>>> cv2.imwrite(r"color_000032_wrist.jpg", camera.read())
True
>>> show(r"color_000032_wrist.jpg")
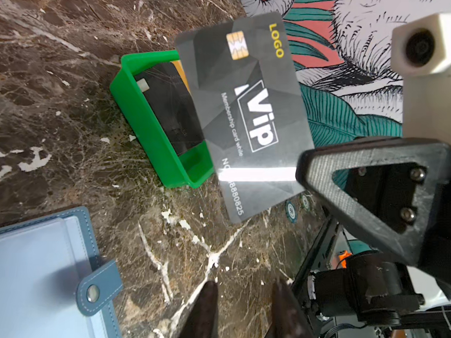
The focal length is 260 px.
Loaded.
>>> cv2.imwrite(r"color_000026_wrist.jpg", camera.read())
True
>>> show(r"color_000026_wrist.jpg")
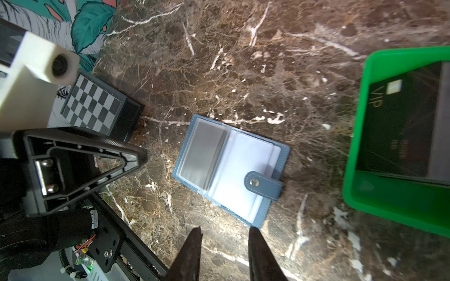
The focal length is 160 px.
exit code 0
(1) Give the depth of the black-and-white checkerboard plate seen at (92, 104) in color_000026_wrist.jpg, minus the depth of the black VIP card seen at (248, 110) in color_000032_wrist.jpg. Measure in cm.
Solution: 22.5
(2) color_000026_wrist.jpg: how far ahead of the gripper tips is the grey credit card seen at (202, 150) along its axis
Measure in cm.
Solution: 14.9
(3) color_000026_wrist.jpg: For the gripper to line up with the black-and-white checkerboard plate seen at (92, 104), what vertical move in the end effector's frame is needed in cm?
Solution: 0.7 up
